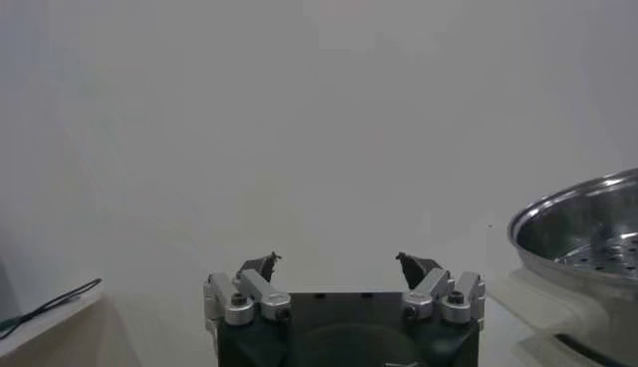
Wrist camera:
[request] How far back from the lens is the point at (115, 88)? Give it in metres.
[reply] 0.591 m
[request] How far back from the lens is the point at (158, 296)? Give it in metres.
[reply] 0.627 m
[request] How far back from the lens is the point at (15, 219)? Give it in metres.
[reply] 0.614 m
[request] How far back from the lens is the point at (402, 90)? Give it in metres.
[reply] 0.595 m
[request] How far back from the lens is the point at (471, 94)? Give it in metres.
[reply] 0.596 m
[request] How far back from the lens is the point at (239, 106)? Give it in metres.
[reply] 0.596 m
